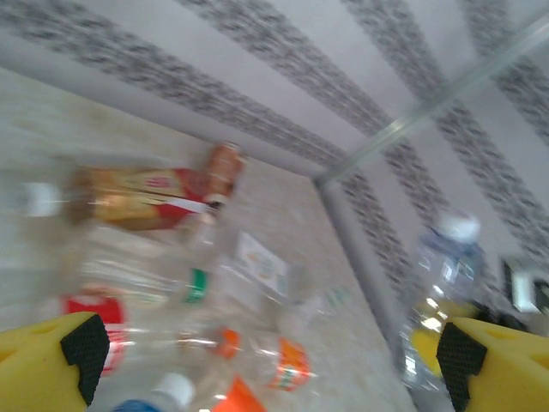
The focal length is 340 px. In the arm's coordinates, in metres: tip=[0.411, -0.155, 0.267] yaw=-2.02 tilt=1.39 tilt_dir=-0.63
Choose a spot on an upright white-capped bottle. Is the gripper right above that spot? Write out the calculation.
Upright white-capped bottle: pixel (450, 275)
Going straight down, the gripper lands: below the picture
Gap right in the picture ≈ 0.219 m
Gap up in the picture ≈ 0.139 m
Picture right, in the arm's axes = (cos(yaw), sin(yaw)) = (cos(-2.02), sin(-2.02)) = (-0.434, -0.901)
Picture up, in the arm's axes = (-sin(yaw), cos(yaw)) = (0.901, -0.434)
Move = gap right × picture right + gap up × picture up = 0.219 × (-0.434, -0.901) + 0.139 × (0.901, -0.434) = (0.030, -0.258) m
Goal = tip + move = (0.411, -0.155) + (0.030, -0.258) = (0.441, -0.413) m
Distance to move = √(0.030² + (-0.258)²) = 0.260 m
Lined up (within 0.02 m)? 0.260 ≥ 0.02, so no
